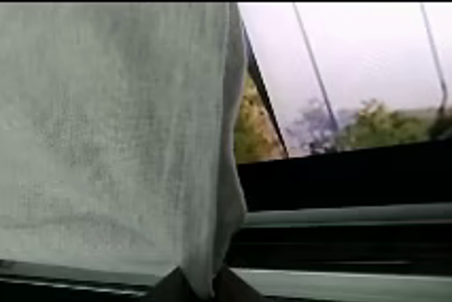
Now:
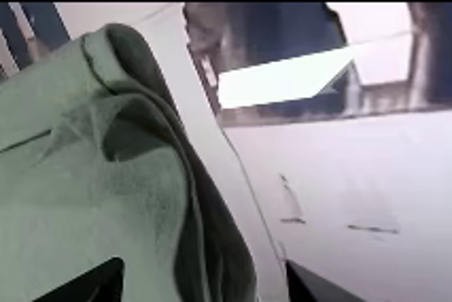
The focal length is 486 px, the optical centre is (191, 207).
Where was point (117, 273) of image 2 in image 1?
on the gripper
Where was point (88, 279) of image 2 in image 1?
on the gripper
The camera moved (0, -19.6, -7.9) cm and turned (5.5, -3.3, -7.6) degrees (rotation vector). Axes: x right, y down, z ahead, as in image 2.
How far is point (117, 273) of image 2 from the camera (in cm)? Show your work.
Same point in image 1: it moves with the camera, so can't triangulate
Depth ≈ 18.2 cm
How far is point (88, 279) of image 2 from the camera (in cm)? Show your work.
Same point in image 1: it moves with the camera, so can't triangulate
Depth ≈ 16.7 cm
